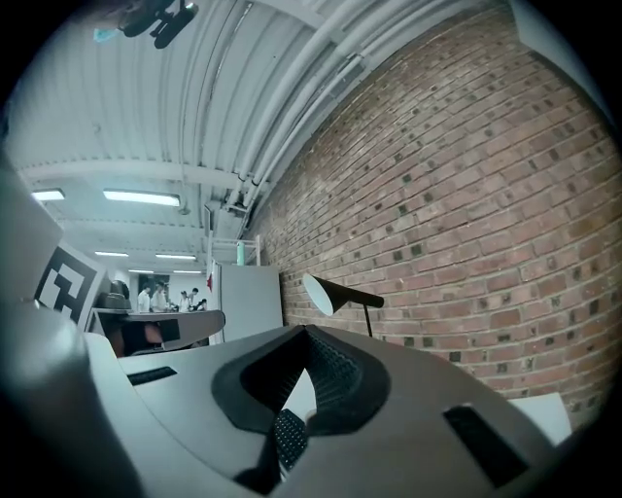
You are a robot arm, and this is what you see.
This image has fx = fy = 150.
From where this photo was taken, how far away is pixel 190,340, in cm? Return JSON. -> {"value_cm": 10.0}
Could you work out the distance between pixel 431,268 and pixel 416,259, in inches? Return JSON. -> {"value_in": 2.6}
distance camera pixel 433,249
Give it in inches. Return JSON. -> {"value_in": 16.9}
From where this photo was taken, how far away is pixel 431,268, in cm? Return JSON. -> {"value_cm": 43.3}
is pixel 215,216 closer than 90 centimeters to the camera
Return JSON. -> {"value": false}
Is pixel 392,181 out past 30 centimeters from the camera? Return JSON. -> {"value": true}
